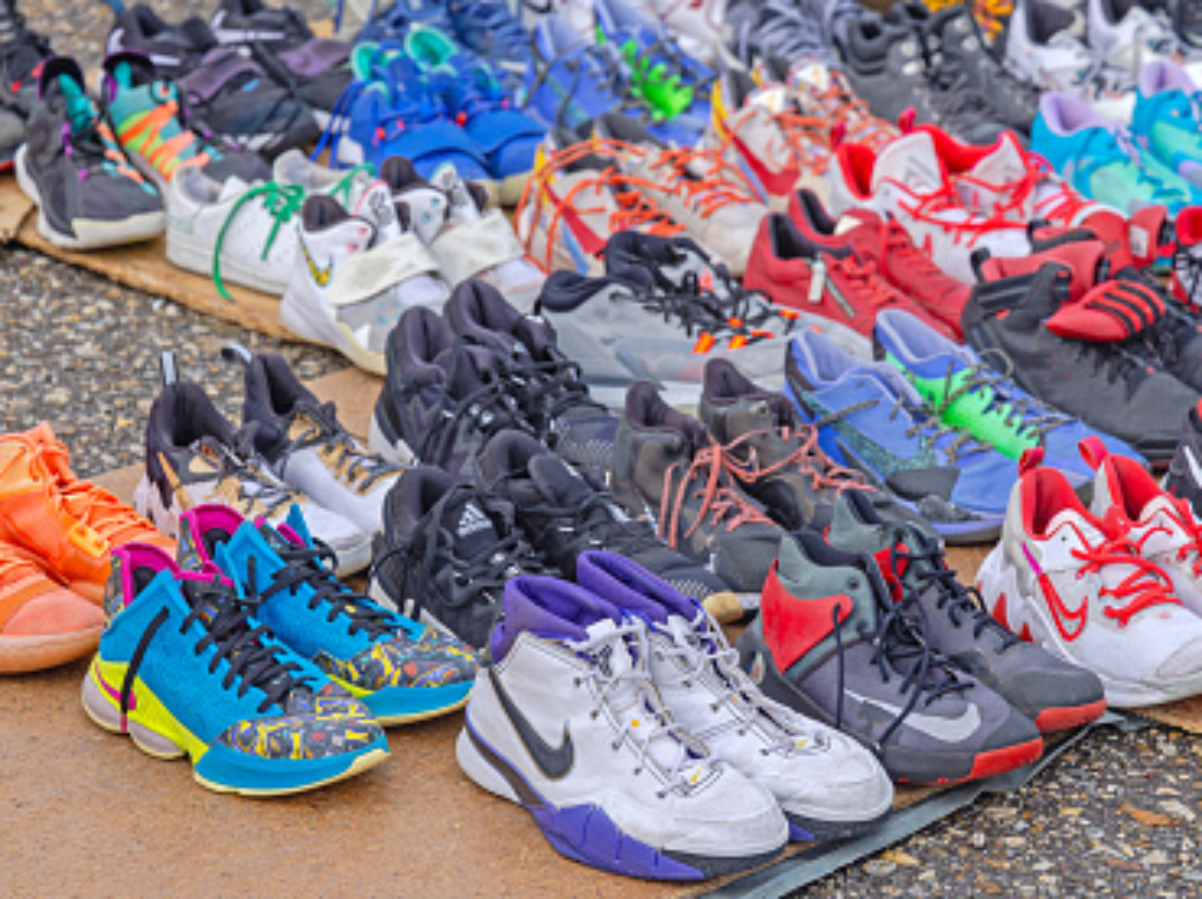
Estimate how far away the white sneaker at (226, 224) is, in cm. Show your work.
Edges: (165, 198), (306, 198)
Real span across the line of sight ~ 31.1 cm
Apparent span = 306 - 165 = 141 px
Focal length ~ 1910 px
Depth = focal length * real span / apparent span = 1910 * 31.1 / 141 = 421.3 cm
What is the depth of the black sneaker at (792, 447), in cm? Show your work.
Edges: (722, 358), (905, 522)
Real span across the line of sight ~ 40.3 cm
Apparent span = sqrt((905 - 722)**2 + (522 - 358)**2) = 246 px
Depth = focal length * real span / apparent span = 1910 * 40.3 / 246 = 312.9 cm
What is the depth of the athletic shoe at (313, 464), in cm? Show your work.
Edges: (223, 351), (385, 499)
Real span across the line of sight ~ 36.6 cm
Apparent span = sqrt((385 - 223)**2 + (499 - 351)**2) = 219 px
Depth = focal length * real span / apparent span = 1910 * 36.6 / 219 = 319.2 cm
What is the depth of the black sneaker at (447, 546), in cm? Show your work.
Edges: (388, 492), (548, 573)
Real span across the line of sight ~ 26.5 cm
Apparent span = sqrt((548 - 388)**2 + (573 - 492)**2) = 179 px
Depth = focal length * real span / apparent span = 1910 * 26.5 / 179 = 282.8 cm
